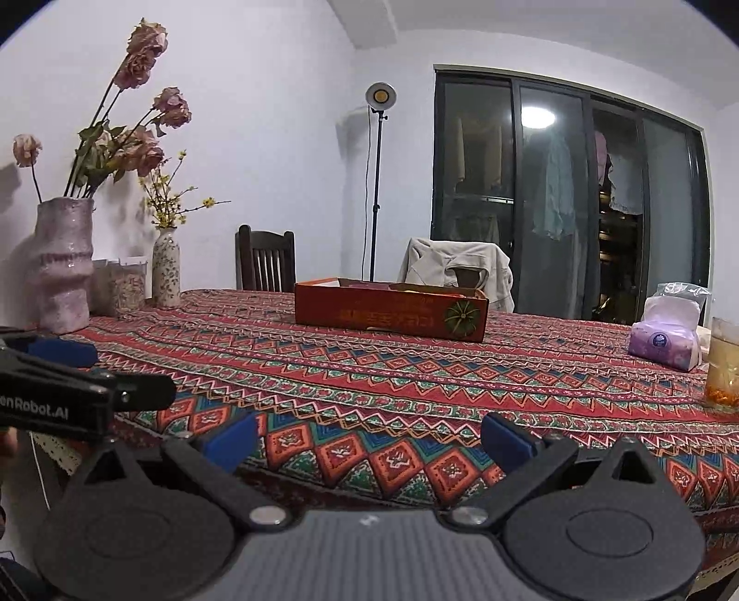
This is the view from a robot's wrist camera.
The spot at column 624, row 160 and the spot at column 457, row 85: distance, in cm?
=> 168.4 centimetres
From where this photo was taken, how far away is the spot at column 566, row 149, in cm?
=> 190.4 centimetres
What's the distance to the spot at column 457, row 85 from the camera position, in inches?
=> 76.5 inches
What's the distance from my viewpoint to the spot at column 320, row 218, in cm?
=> 185.5 centimetres
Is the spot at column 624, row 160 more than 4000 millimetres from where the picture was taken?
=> no
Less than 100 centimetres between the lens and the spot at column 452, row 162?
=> no
